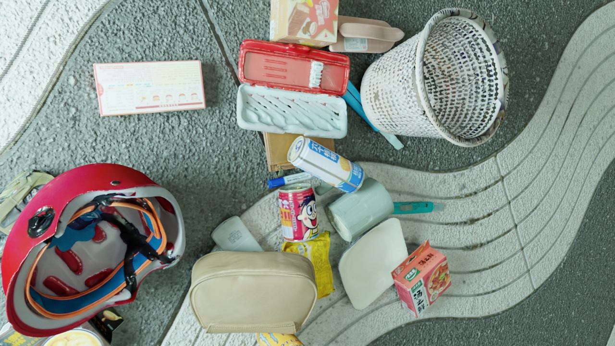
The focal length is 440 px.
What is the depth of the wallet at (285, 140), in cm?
79.2
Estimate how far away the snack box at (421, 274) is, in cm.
92.1
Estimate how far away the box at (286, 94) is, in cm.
76.2
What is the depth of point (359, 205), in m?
0.795
